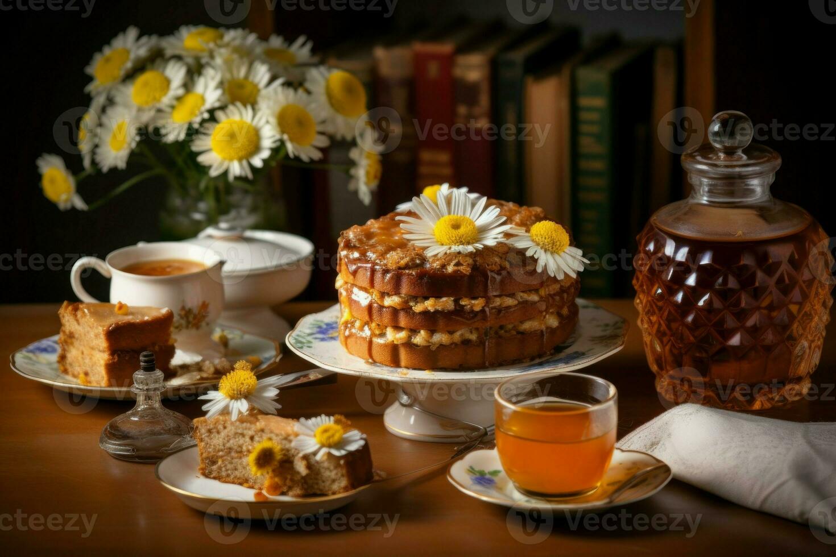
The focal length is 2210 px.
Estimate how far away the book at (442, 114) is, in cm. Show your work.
Edges: (449, 30), (419, 187)
Actual span ≈ 15.4 cm
Span in pixels = √((449 - 419)² + (187 - 30)²) = 160 px
Distance = focal length × actual span / span in pixels = 2210 × 15.4 / 160 = 212.7 cm
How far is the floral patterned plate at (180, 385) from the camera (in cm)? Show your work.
Edges: (10, 363), (281, 357)
Actual span ≈ 21.1 cm
Span in pixels = √((281 - 10)² + (363 - 357)²) = 271 px
Distance = focal length × actual span / span in pixels = 2210 × 21.1 / 271 = 172.1 cm
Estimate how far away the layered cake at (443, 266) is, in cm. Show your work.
Edges: (335, 280), (580, 280)
Actual span ≈ 17.8 cm
Span in pixels = 580 - 335 = 245 px
Distance = focal length × actual span / span in pixels = 2210 × 17.8 / 245 = 160.6 cm
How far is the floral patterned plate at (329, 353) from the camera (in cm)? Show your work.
Edges: (287, 346), (625, 338)
Actual span ≈ 25.2 cm
Span in pixels = √((625 - 287)² + (346 - 338)²) = 338 px
Distance = focal length × actual span / span in pixels = 2210 × 25.2 / 338 = 164.8 cm
